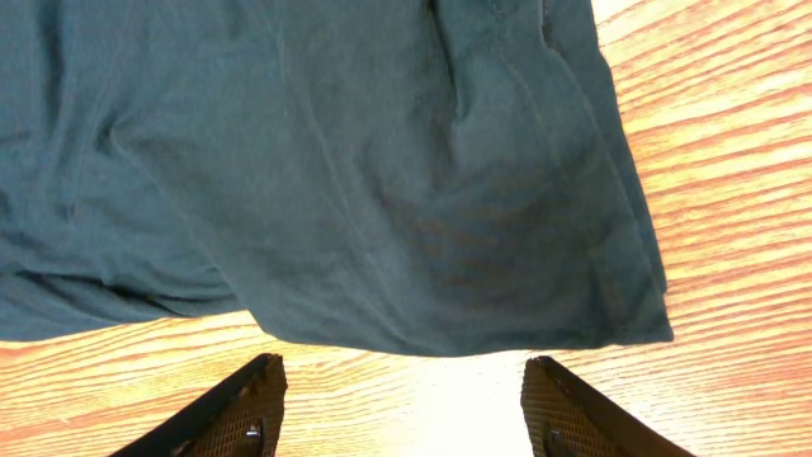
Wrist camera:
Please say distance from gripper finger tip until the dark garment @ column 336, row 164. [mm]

132

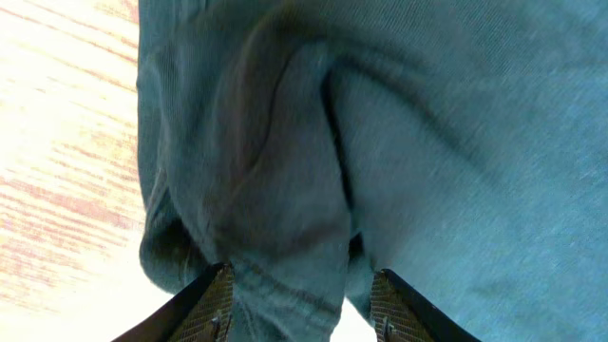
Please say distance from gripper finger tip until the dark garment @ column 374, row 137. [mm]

56

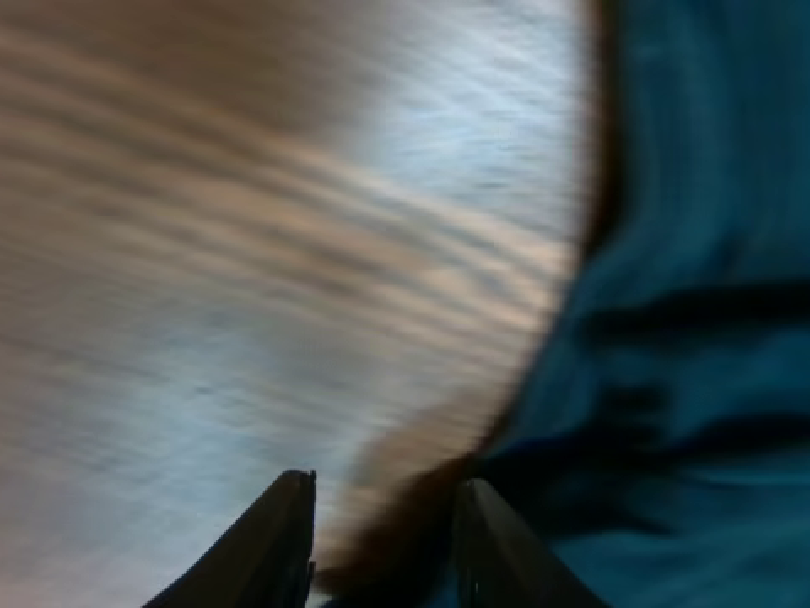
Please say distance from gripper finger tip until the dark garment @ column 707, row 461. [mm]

109

